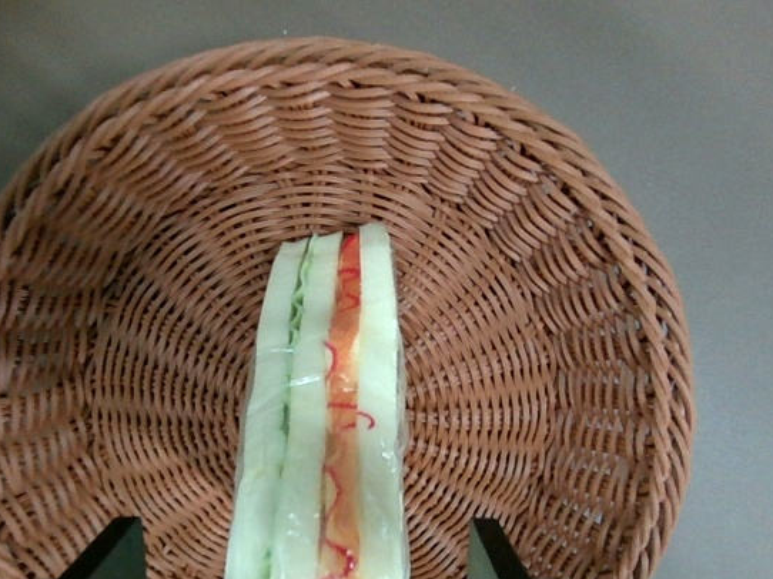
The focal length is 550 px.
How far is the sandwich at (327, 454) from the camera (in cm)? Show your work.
Actual size ≈ 5.1 cm
Edges: (240, 454), (402, 454)
Size in pixels = 402 − 240 = 162 px
Distance = focal length × actual size ÷ size in pixels = 550 × 5.1 ÷ 162 = 17.3 cm
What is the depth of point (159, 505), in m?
0.264
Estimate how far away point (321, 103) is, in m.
0.204
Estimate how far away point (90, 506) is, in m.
0.256
